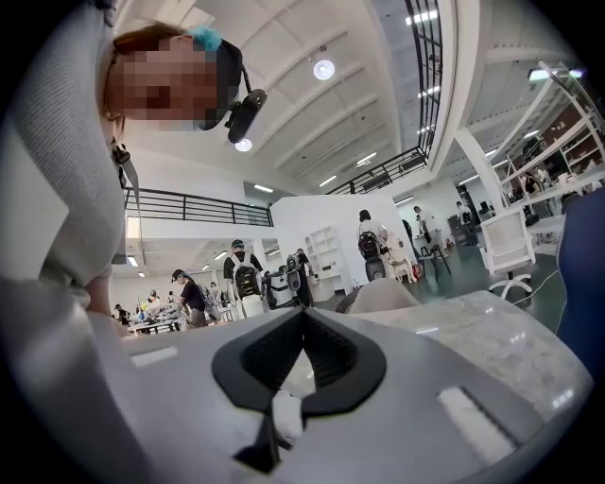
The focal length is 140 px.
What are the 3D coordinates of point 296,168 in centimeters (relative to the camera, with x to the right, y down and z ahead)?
(-50.1, -363.0, 701.4)

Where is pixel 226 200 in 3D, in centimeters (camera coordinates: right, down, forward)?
(-254.4, -119.2, 414.2)

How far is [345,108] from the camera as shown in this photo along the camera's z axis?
4.274m

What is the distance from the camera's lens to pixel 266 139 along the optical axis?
4.960 m

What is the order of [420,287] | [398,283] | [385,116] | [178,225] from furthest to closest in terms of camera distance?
[385,116] → [178,225] → [420,287] → [398,283]

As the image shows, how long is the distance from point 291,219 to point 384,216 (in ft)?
9.123

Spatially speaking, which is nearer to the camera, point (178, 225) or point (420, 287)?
point (420, 287)

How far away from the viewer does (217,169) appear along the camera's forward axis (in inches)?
164.77

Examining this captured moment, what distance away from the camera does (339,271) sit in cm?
324.4

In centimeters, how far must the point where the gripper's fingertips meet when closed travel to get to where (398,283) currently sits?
76.9

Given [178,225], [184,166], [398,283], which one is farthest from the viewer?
[184,166]

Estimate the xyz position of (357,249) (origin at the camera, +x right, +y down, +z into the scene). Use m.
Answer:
(1.280, 0.272, 3.396)

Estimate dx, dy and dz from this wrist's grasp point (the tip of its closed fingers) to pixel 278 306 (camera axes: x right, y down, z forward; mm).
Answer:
(-650, 1588, 3070)

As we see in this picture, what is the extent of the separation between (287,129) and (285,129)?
11.8 centimetres

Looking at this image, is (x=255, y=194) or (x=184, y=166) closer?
(x=184, y=166)

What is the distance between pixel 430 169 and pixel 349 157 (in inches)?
177.89

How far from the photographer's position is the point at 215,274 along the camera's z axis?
279.06 inches

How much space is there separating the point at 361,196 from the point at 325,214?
107.7 centimetres

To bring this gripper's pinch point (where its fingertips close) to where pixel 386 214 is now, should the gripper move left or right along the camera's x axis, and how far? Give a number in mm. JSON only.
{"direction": "right", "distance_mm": 1892}

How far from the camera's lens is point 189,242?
3080 millimetres

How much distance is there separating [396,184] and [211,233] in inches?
224.04

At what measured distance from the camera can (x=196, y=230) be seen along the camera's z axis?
9.960 feet

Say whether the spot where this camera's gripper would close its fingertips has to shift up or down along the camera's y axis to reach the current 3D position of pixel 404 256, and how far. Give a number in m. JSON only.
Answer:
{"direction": "down", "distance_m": 0.341}

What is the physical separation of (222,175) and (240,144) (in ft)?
4.331

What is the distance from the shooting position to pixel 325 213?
3911 mm

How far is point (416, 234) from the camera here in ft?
14.606

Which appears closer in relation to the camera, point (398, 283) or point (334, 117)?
point (398, 283)
